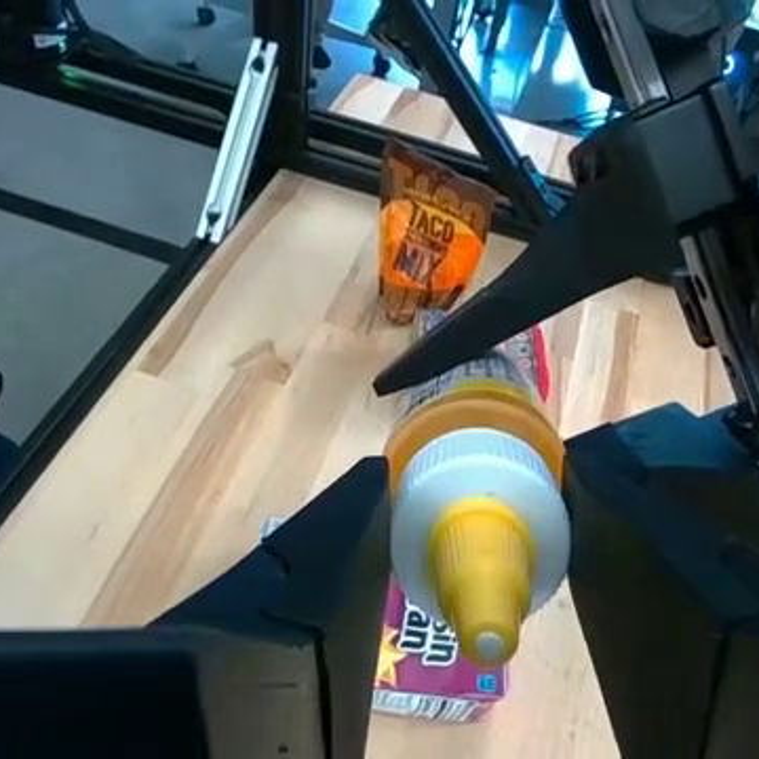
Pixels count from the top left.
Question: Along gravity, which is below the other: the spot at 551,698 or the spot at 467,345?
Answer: The spot at 551,698

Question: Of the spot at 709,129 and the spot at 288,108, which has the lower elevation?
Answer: The spot at 288,108

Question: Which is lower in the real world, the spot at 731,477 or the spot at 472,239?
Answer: The spot at 472,239

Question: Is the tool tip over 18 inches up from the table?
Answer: No

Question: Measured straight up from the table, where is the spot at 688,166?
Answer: Around 11.3 inches

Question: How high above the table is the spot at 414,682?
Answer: Around 1.6 inches

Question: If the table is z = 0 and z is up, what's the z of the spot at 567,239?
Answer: Around 10.5 inches

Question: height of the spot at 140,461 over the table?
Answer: Around 0.0 inches

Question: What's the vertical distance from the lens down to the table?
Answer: Around 14.0 inches

